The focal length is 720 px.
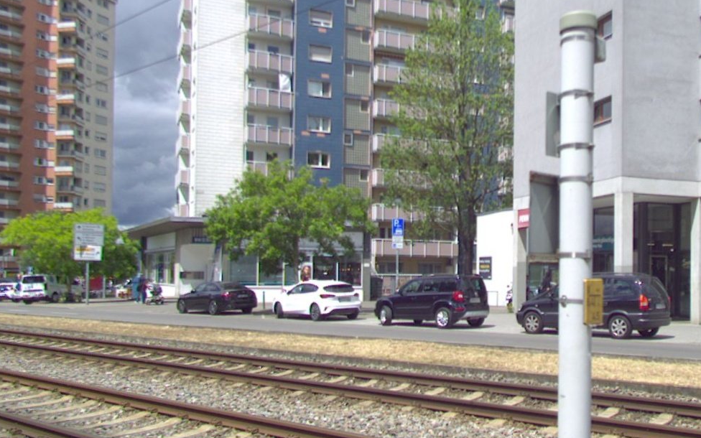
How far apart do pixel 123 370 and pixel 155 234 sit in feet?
126

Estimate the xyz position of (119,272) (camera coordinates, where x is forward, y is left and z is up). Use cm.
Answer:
(5023, 1520, -355)

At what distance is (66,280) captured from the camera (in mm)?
48991

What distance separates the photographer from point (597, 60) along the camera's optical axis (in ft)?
7.34

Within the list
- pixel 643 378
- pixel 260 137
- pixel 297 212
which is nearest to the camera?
pixel 643 378

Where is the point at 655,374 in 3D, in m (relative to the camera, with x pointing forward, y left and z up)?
(10.34, -4.63, -2.30)

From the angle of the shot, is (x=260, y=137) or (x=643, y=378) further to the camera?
(x=260, y=137)

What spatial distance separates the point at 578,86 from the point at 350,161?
5651 centimetres

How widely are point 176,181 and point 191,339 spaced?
4593 centimetres

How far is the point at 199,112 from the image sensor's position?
56.7 meters

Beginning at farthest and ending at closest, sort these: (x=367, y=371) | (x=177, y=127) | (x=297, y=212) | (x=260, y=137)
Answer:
1. (x=177, y=127)
2. (x=260, y=137)
3. (x=297, y=212)
4. (x=367, y=371)

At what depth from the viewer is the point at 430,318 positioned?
2234 cm

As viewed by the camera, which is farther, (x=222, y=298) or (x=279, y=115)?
(x=279, y=115)

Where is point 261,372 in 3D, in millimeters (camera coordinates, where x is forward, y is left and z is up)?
(12874, 1545, -2637)

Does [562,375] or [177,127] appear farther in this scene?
[177,127]

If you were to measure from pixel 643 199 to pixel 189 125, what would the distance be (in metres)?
43.4

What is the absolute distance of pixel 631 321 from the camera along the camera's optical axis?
1698cm

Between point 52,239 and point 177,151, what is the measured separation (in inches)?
664

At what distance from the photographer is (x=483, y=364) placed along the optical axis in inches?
464

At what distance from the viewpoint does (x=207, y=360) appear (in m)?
14.5

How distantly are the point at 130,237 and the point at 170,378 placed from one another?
46.5 meters

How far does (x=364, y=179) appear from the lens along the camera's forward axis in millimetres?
59141

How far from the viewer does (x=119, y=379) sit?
481 inches
